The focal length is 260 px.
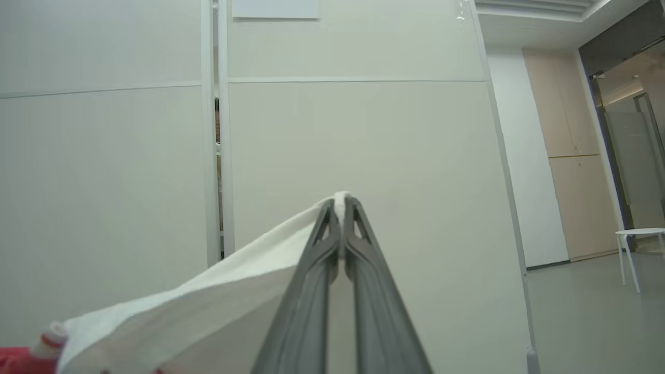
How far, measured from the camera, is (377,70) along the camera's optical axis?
3.073 feet

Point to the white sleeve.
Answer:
[207,301]

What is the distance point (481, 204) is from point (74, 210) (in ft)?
4.320

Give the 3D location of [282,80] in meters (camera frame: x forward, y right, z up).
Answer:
(0.882, -0.170, 0.360)

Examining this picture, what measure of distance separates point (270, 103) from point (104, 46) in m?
0.587

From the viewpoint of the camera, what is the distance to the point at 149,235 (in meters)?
0.759

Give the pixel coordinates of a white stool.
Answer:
[643, 230]

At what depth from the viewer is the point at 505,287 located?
33.78 inches

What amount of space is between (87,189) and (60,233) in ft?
0.484

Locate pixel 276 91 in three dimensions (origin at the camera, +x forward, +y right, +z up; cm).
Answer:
(87.6, -18.8, 32.2)

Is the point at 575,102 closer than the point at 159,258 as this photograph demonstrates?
No

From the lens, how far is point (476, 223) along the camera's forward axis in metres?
0.882

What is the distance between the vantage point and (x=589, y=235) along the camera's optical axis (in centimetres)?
245.4

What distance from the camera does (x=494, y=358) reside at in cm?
80.6

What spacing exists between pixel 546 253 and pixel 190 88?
308.1cm

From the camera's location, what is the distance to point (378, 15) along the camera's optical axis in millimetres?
978

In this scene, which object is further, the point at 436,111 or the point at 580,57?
the point at 580,57

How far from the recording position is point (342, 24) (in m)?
0.949
